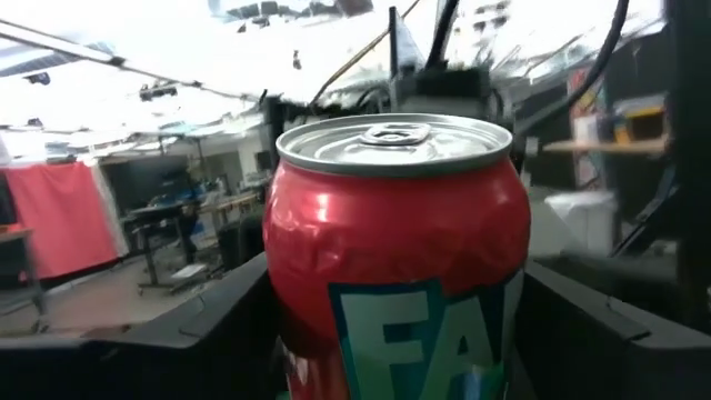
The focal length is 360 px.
* **the red can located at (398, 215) depth:** 67 millimetres
